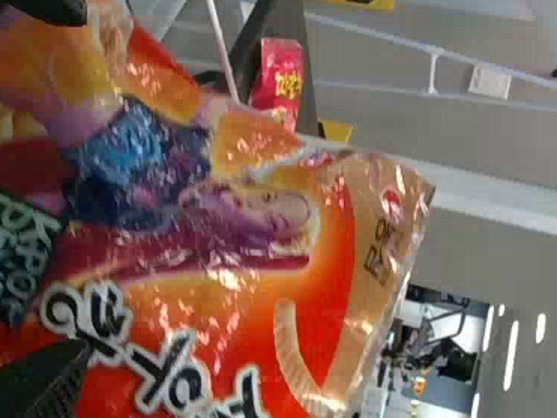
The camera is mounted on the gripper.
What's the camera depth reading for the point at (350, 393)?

23.4 centimeters

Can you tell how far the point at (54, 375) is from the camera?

15.6 centimeters

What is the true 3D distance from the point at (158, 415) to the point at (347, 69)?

164.3 centimeters

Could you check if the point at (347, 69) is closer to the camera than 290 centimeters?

Yep

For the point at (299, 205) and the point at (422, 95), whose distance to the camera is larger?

The point at (422, 95)

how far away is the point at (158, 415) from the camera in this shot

20.3 centimeters

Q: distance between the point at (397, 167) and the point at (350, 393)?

10.1 centimeters

